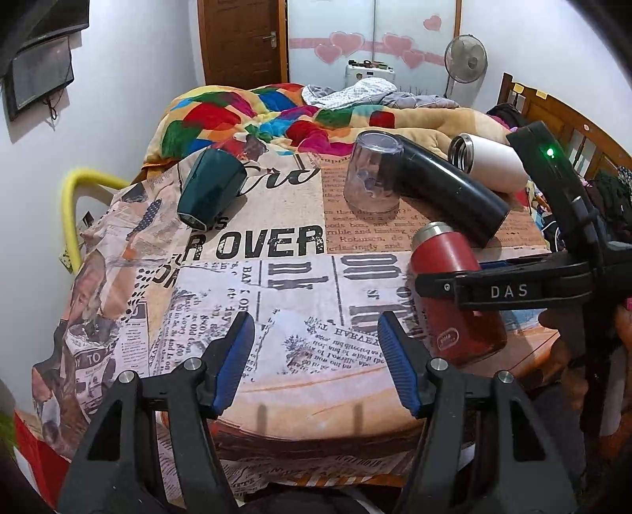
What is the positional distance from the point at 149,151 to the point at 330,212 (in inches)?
28.18

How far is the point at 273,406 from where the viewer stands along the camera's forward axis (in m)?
0.160

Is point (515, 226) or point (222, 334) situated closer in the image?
point (222, 334)

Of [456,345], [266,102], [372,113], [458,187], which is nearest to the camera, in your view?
[456,345]

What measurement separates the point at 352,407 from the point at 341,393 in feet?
0.049

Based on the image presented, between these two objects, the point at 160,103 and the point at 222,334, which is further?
the point at 160,103

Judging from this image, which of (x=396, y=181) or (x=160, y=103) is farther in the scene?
(x=160, y=103)

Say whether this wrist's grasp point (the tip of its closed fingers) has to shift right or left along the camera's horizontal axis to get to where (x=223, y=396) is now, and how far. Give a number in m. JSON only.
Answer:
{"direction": "left", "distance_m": 0.032}

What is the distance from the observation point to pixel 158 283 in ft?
1.004

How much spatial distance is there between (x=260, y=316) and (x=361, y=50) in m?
2.204

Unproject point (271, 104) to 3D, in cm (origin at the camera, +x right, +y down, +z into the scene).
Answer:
(-17.6, -58.8, 80.8)

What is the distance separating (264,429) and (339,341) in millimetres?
97

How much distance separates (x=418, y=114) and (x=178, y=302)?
79.8 centimetres

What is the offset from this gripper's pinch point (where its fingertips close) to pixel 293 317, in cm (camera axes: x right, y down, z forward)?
(-2.0, 2.0, 7.9)

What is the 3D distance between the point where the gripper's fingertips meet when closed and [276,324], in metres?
0.086

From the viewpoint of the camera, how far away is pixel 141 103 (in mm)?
1136

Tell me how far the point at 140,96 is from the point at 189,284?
1829 millimetres

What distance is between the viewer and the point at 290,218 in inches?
11.41

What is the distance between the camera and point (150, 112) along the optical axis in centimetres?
128.5

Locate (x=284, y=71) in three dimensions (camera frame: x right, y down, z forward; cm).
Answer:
(-26.6, -151.8, 158.3)

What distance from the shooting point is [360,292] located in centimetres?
22.3

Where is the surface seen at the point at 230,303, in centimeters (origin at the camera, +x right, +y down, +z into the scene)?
(-8.2, 4.7, 21.8)

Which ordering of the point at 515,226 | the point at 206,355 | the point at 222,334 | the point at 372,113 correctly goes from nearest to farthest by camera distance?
the point at 206,355
the point at 222,334
the point at 515,226
the point at 372,113

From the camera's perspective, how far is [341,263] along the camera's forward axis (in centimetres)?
24.4

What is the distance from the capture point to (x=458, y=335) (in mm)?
145

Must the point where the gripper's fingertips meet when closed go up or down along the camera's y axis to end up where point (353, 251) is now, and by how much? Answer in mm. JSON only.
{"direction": "up", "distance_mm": 38}

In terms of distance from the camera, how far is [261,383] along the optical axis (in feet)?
0.563
